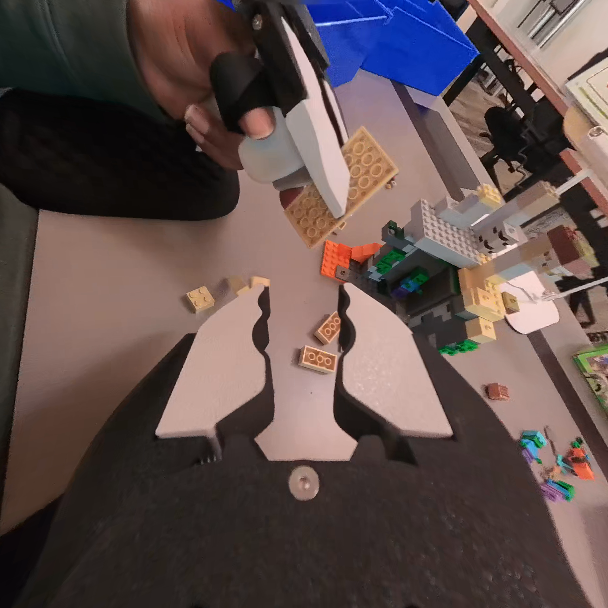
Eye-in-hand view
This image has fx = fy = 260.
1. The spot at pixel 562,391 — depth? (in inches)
14.5 in
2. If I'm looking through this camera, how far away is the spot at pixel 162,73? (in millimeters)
164 mm
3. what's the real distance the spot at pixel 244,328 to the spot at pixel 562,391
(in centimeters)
49.5 cm
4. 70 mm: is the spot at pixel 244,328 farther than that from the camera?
Yes
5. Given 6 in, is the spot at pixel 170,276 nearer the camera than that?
No
